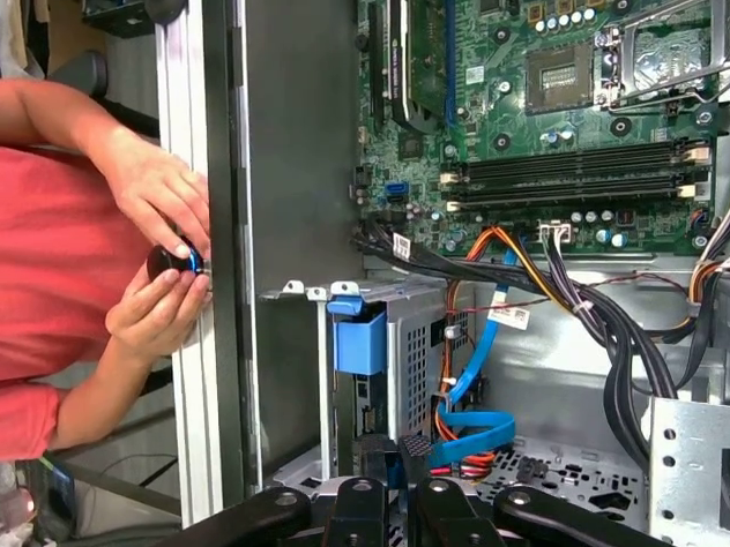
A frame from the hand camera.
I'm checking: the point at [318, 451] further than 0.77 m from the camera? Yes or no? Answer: no
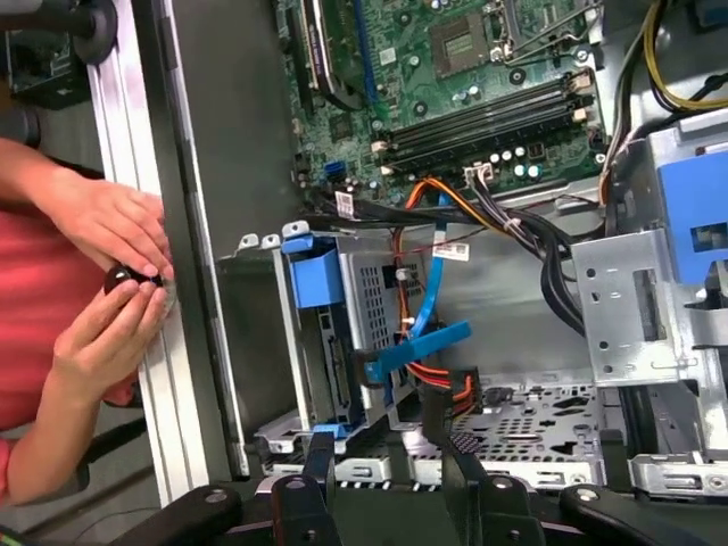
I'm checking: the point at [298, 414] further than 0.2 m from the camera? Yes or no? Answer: yes
